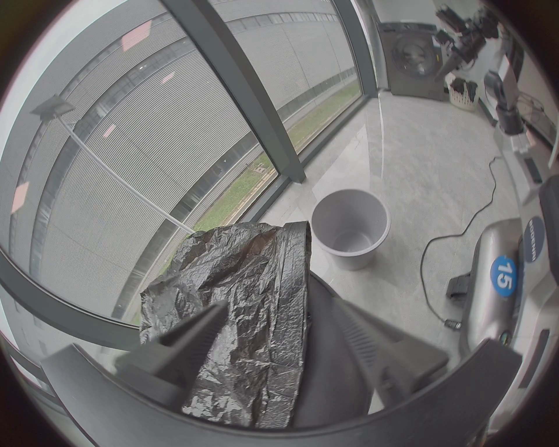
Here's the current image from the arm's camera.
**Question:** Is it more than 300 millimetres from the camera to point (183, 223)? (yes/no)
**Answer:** Yes.

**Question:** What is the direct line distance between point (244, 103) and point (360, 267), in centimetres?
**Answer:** ~82.2 centimetres.

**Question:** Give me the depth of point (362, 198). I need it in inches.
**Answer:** ~16.9 inches.

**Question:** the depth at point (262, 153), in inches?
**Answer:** ~32.6 inches.

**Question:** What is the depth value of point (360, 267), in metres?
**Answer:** ~0.488 metres.

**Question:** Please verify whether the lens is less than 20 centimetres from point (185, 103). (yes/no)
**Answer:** No.

